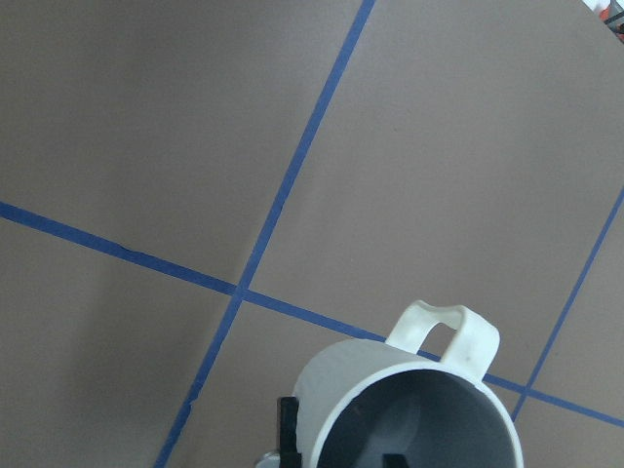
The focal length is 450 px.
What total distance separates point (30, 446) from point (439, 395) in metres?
0.314

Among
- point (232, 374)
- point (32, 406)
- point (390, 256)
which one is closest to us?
point (32, 406)

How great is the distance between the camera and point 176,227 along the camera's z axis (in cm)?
34.9

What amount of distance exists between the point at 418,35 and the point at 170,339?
332 millimetres

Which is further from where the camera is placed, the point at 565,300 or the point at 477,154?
the point at 565,300

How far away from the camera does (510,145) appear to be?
0.461 meters

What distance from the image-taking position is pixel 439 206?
44.3 centimetres

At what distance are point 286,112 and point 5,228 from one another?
0.710ft

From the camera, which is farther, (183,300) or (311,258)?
(311,258)

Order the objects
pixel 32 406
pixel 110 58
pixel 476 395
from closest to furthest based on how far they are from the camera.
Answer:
pixel 476 395 < pixel 110 58 < pixel 32 406

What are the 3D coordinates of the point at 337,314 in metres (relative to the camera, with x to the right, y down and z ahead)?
(0.024, 0.073, 0.423)

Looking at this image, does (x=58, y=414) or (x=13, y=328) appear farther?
(x=58, y=414)

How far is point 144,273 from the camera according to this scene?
34.7 centimetres

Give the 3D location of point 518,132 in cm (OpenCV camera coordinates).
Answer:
(20.9, -10.7, 46.2)

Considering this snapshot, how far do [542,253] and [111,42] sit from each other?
1.550ft

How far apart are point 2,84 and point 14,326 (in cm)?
16.4

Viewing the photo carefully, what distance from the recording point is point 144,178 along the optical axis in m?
0.333

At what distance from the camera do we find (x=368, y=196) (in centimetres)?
40.9

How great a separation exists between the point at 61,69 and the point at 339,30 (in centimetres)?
20.7

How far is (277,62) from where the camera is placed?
1.155ft

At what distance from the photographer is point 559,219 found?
0.512 metres

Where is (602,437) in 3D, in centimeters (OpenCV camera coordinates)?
(41.3, 28.6, 64.2)

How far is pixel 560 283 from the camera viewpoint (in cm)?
53.6
